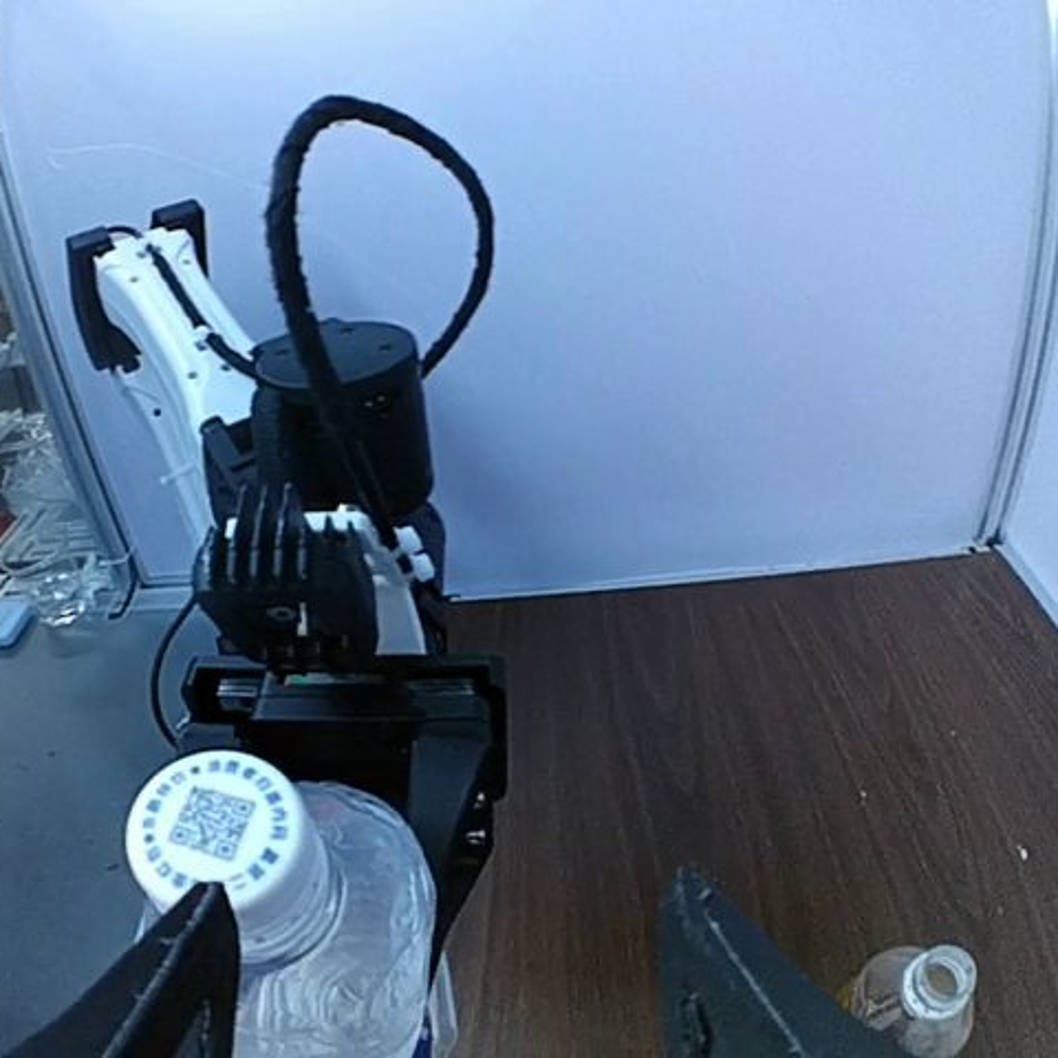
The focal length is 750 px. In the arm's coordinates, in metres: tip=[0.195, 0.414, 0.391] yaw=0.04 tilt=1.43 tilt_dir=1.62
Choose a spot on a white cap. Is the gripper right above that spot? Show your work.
White cap: pixel (221, 816)
Spot straight below the gripper: below the image
Offset right in the image ≈ -0.034 m
Offset up in the image ≈ 0.016 m
Image right, in the arm's axes = (cos(yaw), sin(yaw)) = (cos(0.04), sin(0.04)) = (0.999, 0.040)
Image up, in the arm's axes = (-sin(yaw), cos(yaw)) = (-0.040, 0.999)
Move = offset right * image right + offset up * image up = -0.034 * (0.999, 0.040) + 0.016 * (-0.040, 0.999) = (-0.035, 0.015) m
New position = tip + move = (0.195, 0.414) + (-0.035, 0.015) = (0.160, 0.429) m
Length of the move = sqrt((-0.035)^2 + 0.015^2) = 0.038 m
Lined up (within 0.02 m)? 0.038 >= 0.02, so no
